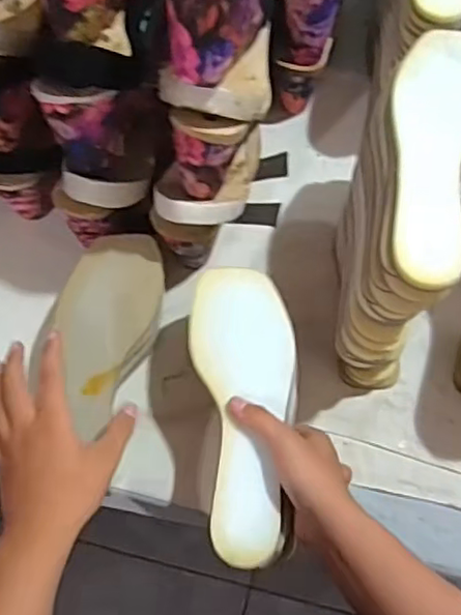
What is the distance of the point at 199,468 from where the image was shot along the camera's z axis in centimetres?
59.0

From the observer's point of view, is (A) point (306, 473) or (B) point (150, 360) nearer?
(A) point (306, 473)

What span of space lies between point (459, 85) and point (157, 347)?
0.351 m

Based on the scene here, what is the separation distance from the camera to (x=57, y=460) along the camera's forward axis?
1.493ft

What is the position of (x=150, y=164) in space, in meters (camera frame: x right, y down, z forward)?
(-0.074, -0.134, 0.612)

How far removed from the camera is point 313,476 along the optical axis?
45.8cm

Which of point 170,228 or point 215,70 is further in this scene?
point 170,228

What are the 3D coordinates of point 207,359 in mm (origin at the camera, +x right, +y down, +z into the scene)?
(-18, 43, 535)

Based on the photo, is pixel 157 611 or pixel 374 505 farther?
pixel 157 611

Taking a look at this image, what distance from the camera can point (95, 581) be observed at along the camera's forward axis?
116.0cm

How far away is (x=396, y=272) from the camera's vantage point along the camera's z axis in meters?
0.451

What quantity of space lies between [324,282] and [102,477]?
0.313 metres

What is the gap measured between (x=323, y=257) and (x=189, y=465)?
0.255 m

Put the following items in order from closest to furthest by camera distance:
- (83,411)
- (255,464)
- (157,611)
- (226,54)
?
1. (226,54)
2. (255,464)
3. (83,411)
4. (157,611)

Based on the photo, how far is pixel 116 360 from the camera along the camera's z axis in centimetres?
56.4

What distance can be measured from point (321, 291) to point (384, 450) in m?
0.169

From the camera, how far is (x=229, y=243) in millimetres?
695

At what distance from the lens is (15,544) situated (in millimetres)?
430

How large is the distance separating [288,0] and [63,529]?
1.680 ft

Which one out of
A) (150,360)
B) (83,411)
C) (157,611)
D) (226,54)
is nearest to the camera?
(226,54)

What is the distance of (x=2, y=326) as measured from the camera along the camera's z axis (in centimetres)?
64.5

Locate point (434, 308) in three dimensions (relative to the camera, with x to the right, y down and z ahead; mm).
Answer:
(207, 1, 655)

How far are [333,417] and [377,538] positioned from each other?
18.8 cm
